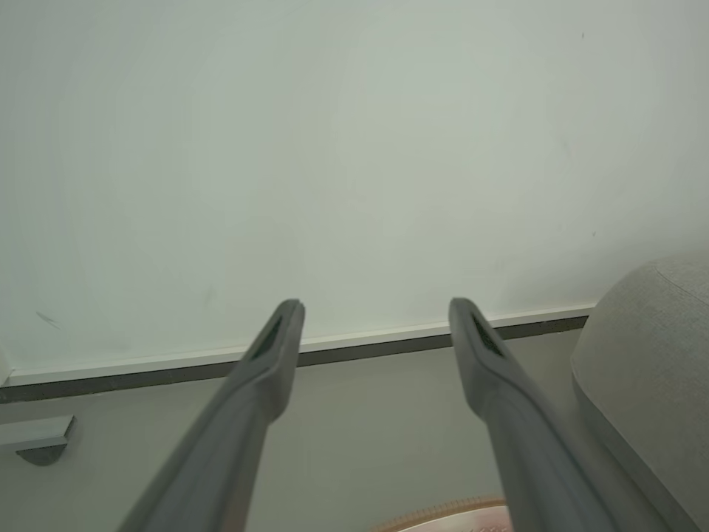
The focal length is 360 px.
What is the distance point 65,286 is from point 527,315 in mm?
884

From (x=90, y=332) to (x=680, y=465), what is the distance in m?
0.896

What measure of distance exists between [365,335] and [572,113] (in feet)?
1.773

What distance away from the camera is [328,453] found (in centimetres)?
58.4

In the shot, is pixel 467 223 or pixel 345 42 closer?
pixel 345 42

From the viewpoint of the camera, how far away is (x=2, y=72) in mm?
433

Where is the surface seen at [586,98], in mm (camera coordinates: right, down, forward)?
(378, -274, 573)

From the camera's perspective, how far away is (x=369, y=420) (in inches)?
25.05

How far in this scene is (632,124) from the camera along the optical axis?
23.93 inches

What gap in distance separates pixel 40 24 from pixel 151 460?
0.621 m

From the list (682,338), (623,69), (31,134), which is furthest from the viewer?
(623,69)

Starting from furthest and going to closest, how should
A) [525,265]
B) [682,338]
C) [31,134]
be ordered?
1. [525,265]
2. [31,134]
3. [682,338]

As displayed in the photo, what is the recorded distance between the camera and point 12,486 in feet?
1.712

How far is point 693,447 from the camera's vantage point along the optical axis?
14.91 inches

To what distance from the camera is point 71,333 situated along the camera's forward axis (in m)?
0.616

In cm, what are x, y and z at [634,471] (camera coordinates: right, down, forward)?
(40.8, 29.9, 47.9)

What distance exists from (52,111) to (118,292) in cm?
27.5

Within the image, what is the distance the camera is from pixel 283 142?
53.2 centimetres

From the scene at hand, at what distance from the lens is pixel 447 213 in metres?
0.634

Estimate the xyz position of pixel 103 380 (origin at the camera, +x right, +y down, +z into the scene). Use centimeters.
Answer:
(-46.9, 21.4, 66.4)

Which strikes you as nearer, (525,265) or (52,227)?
(52,227)

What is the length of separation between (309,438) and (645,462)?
50.2 centimetres

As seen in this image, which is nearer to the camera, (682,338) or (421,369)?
(682,338)
